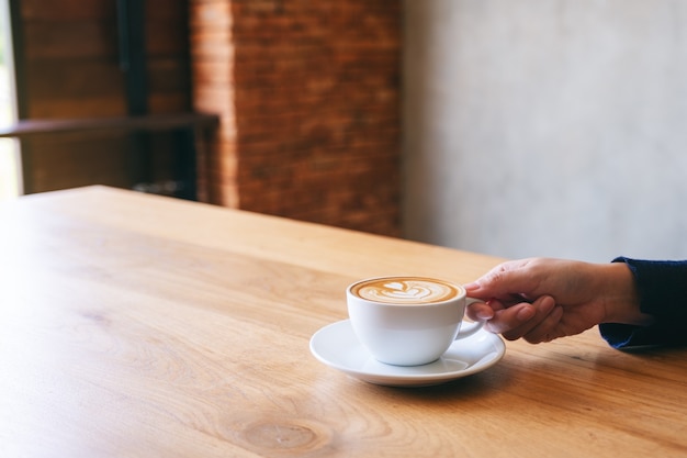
What distance is the white coffee cup at <407, 317> from the camera at? Reply in plain English.

The white coffee cup at <407, 317> appears at a camera distance of 1.018 meters.

Camera distance of the white saucer at <379, 372>? Reply in plain English.

The range from the camera to the white saucer at <379, 372> is 1.025 meters.

Could you check if the coffee foam at <405, 290> is closer to the camera than 0.5 meters?

No.

i need the depth for the spot at pixel <159, 333>
Reply in plain English.

The distance between the lens and the spot at pixel <159, 333> is 1.179 meters.

Report the depth value at the spot at pixel <571, 361>. Reply in plain English.

In this image, the depth of the spot at pixel <571, 361> is roughly 1.092 meters.

